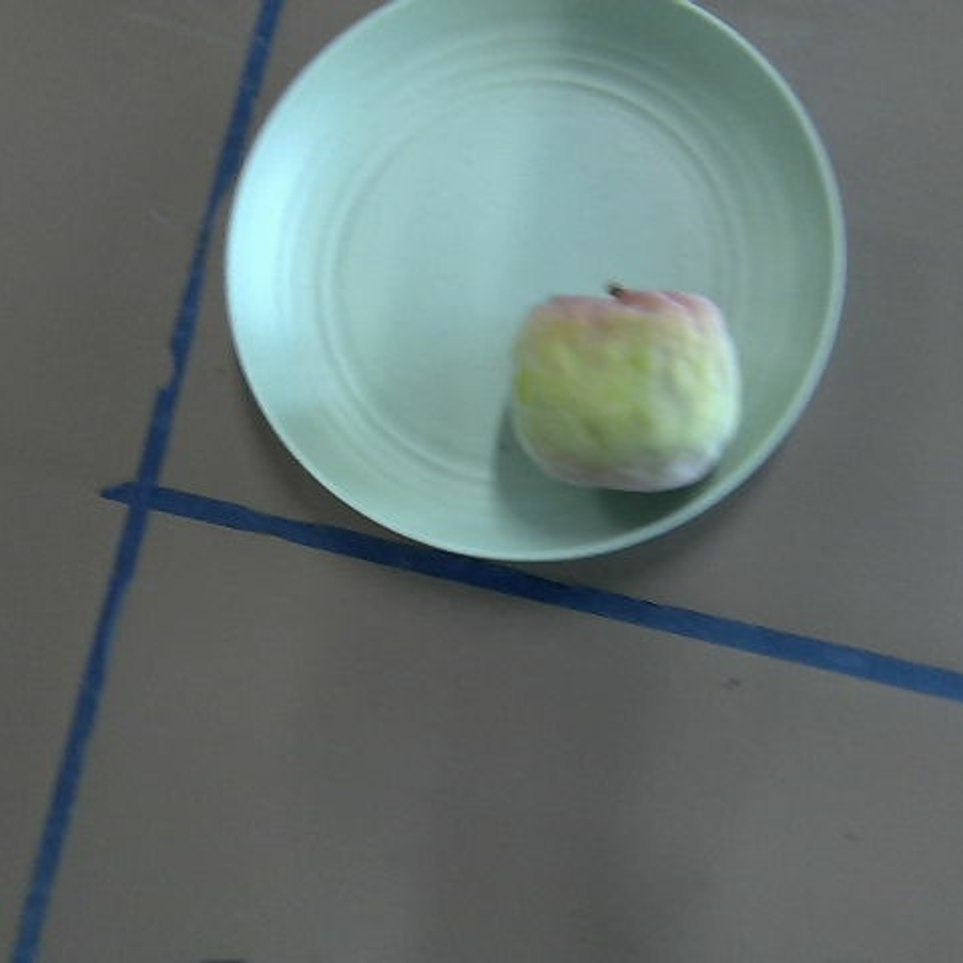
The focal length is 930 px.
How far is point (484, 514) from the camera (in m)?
0.349
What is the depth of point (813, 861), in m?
0.333
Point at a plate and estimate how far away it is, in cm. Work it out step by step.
Location: (476, 159)
Endpoints: (227, 280), (841, 280)
Span in pixels = 841 − 227 = 614 px
True span ≈ 22.9 cm
Distance from the camera = focal length × true span ÷ span in pixels = 930 × 22.9 ÷ 614 = 34.7 cm
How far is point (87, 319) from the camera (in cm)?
40.1
